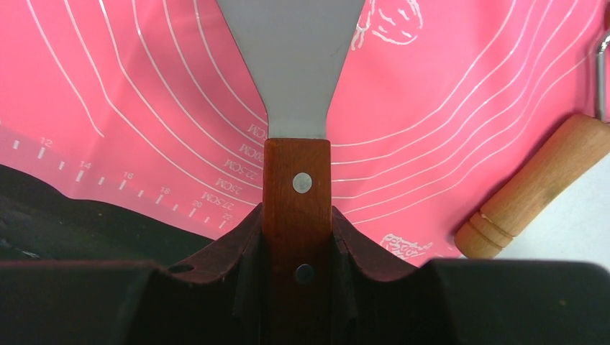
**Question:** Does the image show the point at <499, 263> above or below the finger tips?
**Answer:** below

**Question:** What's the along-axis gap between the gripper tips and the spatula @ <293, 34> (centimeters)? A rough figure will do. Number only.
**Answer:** 2

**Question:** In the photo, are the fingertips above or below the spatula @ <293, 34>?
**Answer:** below

